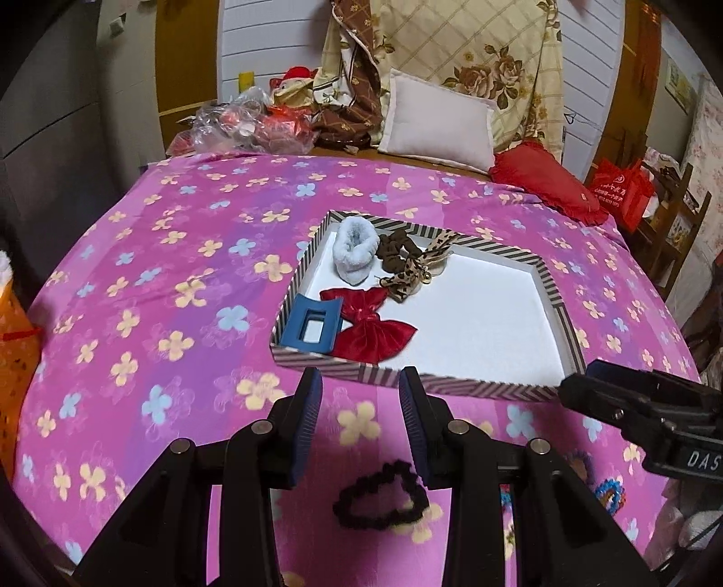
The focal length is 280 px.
Looking at this photo, is the point at <530, 265> farther from the camera than the point at <208, 374>?
1) Yes 2) No
1
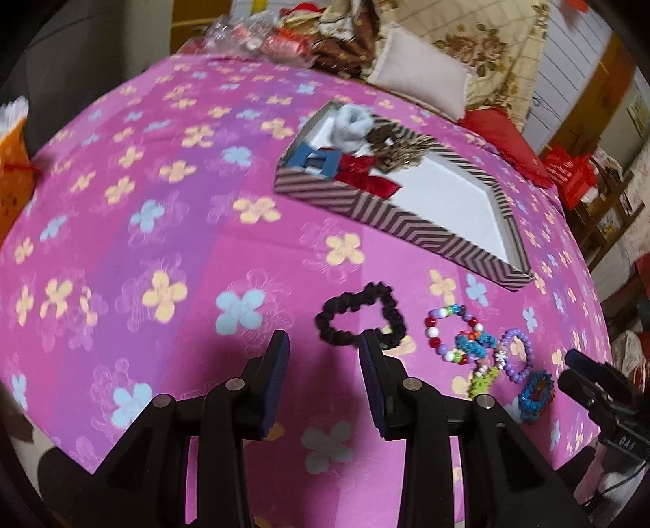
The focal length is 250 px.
Looking at this photo, is the point at <326, 400> farther from the camera than the point at <345, 236>?
1) No 2) Yes
1
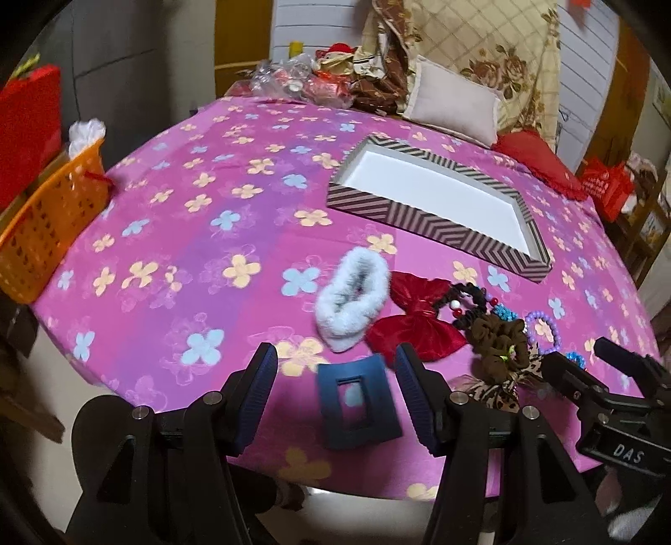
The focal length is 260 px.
Looking at this photo, is the point at <391, 295> farther from the camera than the point at <473, 250>?
1) No 2) Yes
1
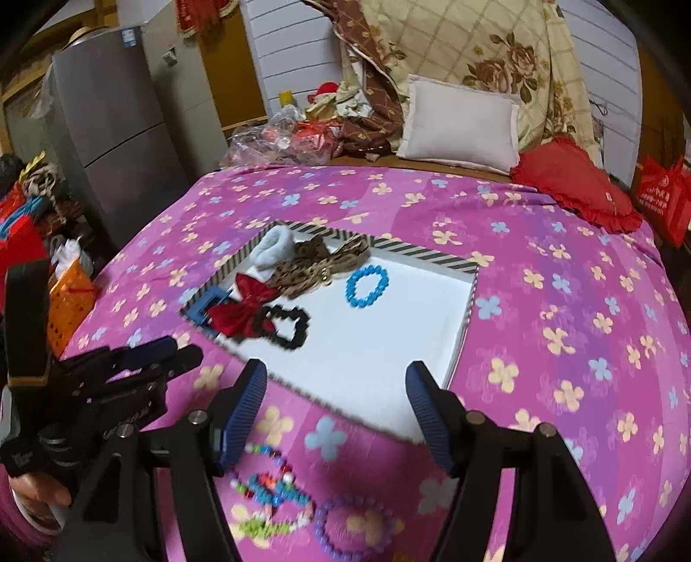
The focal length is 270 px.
Looking at this photo, is the point at <347, 154> farther from the camera than the point at <448, 340>?
1) No 2) Yes
2
